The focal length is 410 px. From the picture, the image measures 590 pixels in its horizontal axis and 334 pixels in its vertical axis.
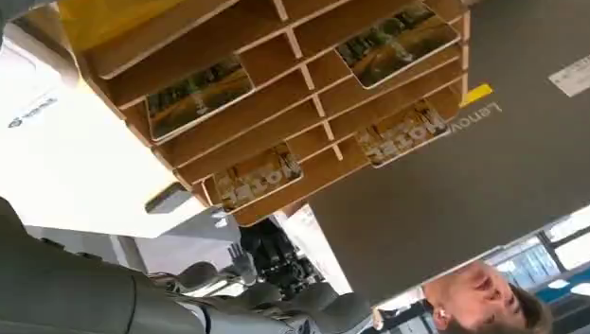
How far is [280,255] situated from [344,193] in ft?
6.409

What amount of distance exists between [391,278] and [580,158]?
0.195 m

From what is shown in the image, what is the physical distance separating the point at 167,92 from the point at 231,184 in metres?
0.077

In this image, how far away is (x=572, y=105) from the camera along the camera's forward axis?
401 millimetres

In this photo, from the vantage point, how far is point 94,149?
0.387 metres

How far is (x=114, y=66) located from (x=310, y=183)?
0.560 feet

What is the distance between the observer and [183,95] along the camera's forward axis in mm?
209

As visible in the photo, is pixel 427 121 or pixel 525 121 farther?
pixel 525 121

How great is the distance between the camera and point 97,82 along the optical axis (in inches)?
7.94

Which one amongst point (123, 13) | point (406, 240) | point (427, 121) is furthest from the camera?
point (406, 240)

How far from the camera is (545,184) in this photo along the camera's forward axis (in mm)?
372

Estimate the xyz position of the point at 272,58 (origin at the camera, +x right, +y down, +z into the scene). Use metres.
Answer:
(-0.014, -0.063, 0.240)

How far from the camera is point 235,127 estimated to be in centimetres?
25.9

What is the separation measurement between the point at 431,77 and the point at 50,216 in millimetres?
428

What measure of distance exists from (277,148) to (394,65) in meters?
0.095

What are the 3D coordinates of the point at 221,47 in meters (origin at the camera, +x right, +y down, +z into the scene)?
(-0.039, -0.063, 0.217)

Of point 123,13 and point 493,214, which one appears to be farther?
point 493,214

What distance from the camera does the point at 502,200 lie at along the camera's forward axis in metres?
0.375

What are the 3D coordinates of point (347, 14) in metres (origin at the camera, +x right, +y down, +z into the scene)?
(0.029, -0.087, 0.240)

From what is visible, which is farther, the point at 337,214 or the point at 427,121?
the point at 337,214

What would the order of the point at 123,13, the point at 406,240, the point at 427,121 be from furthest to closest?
the point at 406,240, the point at 427,121, the point at 123,13

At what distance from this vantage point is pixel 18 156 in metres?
0.327

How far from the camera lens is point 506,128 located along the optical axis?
0.407m
